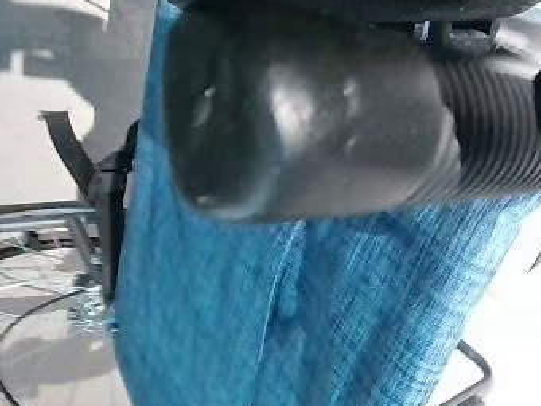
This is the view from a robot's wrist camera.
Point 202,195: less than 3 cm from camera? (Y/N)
N

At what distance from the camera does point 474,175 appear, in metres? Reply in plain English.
The depth of point 474,175 is 0.080 m.

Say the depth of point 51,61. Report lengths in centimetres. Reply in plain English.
The camera sees point 51,61 at a depth of 73.6 cm.

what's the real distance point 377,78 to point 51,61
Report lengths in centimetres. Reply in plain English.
From point 377,78 to point 51,61 it is 76.5 cm.

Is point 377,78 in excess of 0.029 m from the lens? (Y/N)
Y

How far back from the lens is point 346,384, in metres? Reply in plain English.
Point 346,384 lies at roughly 0.202 m from the camera.

